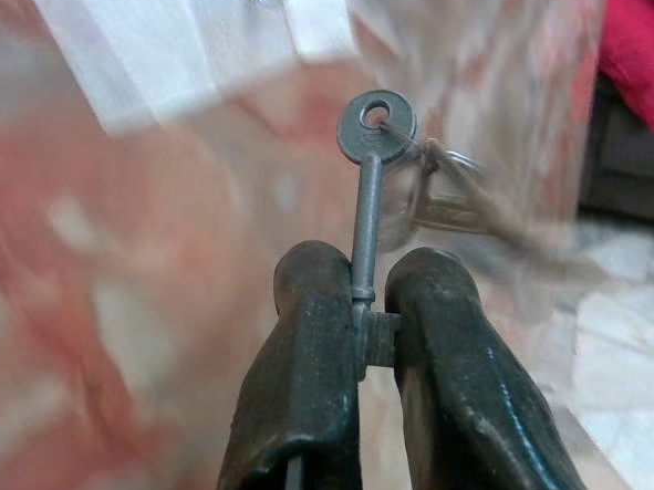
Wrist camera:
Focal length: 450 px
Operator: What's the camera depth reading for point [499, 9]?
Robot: Estimated at 28.9 cm.
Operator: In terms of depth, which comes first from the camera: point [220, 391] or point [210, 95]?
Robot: Point [210, 95], it seems.
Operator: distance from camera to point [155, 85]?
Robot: About 11.6 cm.
